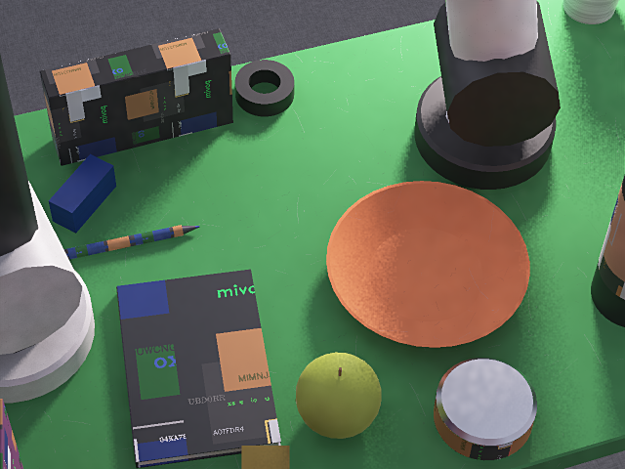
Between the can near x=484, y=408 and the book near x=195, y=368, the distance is 0.25 m.
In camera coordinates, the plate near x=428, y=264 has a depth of 1.35 m.
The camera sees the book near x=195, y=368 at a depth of 1.27 m.
